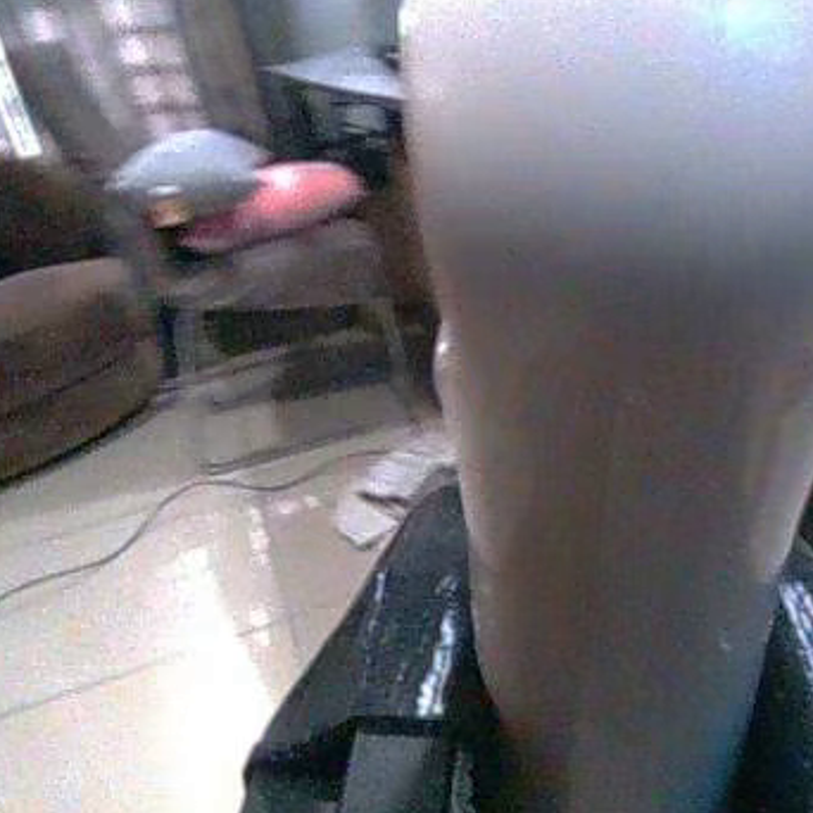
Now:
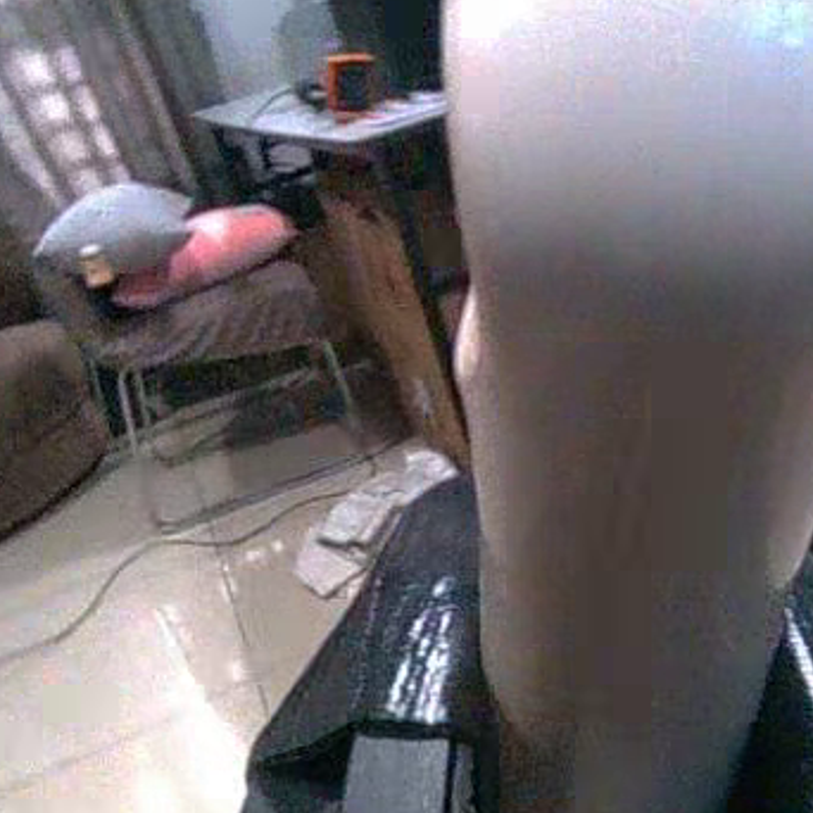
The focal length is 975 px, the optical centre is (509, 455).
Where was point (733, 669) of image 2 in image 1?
on the gripper
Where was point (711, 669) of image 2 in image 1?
on the gripper
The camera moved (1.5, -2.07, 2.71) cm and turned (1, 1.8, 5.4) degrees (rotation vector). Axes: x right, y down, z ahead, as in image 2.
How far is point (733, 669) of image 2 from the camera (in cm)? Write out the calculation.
Same point in image 1: it moves with the camera, so can't triangulate
Depth: about 6.0 cm
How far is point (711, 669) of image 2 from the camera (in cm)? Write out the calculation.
Same point in image 1: it moves with the camera, so can't triangulate
Depth: about 5.8 cm
